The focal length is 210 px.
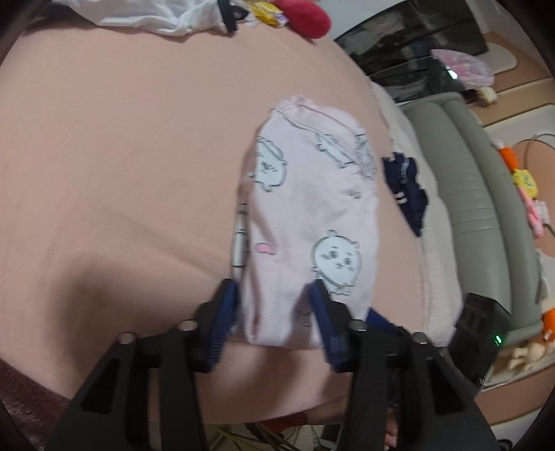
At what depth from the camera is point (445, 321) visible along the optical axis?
1.264ft

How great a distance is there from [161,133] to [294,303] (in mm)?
124

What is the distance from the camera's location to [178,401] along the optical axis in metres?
0.04

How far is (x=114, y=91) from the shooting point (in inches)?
3.39

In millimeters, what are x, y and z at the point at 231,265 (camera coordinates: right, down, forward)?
(-23, 20, 118)

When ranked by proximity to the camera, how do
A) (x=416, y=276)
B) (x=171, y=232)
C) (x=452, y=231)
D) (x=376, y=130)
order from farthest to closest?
(x=452, y=231) → (x=376, y=130) → (x=416, y=276) → (x=171, y=232)

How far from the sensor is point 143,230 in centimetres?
9.0

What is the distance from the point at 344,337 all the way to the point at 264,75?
10.19 inches

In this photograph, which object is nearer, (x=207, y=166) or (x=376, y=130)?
(x=207, y=166)

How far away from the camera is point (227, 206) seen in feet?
0.41

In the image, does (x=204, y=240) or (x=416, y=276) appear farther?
(x=416, y=276)

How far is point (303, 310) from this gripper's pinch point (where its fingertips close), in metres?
0.03

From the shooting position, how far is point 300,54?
317mm

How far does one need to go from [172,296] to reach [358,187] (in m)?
0.14

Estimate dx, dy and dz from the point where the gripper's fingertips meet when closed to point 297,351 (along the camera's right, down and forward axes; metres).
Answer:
(0.018, 0.052, 0.004)

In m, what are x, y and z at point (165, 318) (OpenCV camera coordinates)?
(-0.051, 0.042, 0.087)

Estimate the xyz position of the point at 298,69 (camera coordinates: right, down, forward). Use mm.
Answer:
(42, -261, 274)

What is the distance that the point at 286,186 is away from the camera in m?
0.11

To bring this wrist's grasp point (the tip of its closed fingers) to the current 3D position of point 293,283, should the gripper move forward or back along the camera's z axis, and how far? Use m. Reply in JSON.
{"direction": "back", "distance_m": 0.022}

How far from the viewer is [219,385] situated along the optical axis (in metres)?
0.09

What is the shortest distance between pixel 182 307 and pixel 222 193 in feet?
0.23

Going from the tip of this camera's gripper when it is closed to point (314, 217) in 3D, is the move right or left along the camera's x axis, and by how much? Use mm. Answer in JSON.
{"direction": "right", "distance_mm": 24}

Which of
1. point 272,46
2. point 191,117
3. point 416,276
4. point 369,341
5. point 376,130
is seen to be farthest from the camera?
point 376,130

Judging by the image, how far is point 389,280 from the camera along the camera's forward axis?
0.905ft

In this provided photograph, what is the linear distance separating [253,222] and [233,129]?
0.273 feet

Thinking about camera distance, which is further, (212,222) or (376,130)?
(376,130)

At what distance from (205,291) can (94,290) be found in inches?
2.27
